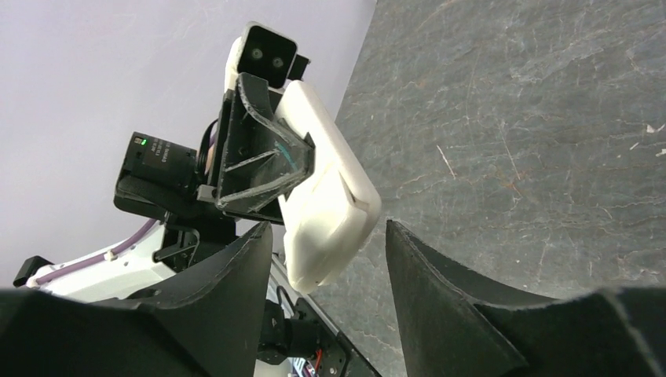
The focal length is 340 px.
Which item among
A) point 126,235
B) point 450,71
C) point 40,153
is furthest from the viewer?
point 126,235

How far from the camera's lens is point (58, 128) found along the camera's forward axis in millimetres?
626

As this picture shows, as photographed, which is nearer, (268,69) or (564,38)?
(268,69)

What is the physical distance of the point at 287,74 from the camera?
286 millimetres

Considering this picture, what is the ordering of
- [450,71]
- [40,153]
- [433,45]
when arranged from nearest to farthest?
1. [450,71]
2. [433,45]
3. [40,153]

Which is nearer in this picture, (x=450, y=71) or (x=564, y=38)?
(x=564, y=38)

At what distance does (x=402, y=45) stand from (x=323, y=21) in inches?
10.16

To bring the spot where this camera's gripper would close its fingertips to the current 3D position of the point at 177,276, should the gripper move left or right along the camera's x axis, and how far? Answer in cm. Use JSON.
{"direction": "left", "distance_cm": 3.9}

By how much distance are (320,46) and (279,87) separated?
1.956 ft

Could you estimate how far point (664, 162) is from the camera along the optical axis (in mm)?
282

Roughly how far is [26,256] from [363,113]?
0.71 meters

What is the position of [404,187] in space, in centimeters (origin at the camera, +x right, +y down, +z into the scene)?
(11.5, -0.3, 53.8)

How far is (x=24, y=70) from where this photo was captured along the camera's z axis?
0.59m

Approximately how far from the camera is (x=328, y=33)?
0.83 m

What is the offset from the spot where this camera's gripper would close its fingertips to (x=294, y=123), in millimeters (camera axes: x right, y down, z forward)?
(-20, -56, 49)

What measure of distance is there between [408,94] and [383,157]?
11.8cm

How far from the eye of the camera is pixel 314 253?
0.14 meters

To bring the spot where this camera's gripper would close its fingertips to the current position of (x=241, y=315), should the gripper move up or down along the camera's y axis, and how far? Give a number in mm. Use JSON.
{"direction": "down", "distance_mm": 20}

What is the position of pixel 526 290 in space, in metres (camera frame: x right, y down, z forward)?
(0.199, 0.103, 0.343)

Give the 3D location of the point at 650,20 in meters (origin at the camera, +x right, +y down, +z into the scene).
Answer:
(0.302, -0.159, 0.320)

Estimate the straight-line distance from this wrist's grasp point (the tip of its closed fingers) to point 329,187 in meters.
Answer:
0.02

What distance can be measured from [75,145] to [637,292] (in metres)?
0.81

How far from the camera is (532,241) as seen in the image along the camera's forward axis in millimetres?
352

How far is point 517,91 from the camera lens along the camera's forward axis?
1.363 ft

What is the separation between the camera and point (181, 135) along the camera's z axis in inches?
28.57

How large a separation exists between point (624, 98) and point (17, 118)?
88.0cm
